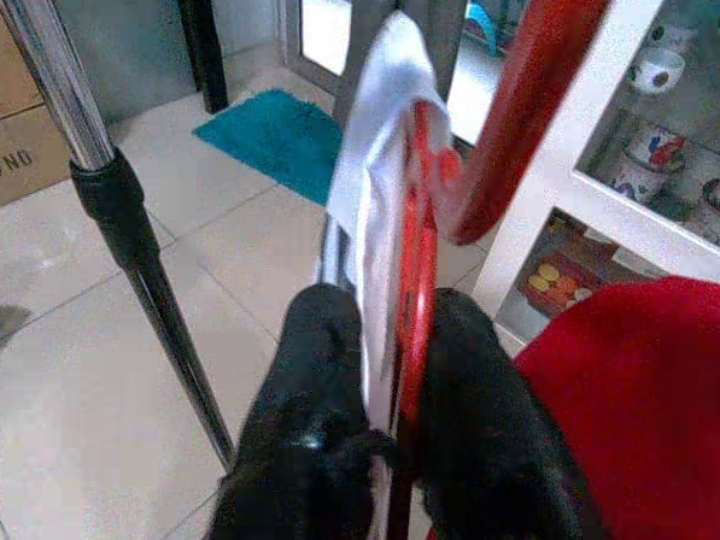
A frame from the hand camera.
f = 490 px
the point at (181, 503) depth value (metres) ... 0.770
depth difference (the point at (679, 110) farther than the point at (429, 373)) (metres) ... 0.484
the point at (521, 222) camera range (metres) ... 0.727
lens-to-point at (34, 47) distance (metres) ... 0.181
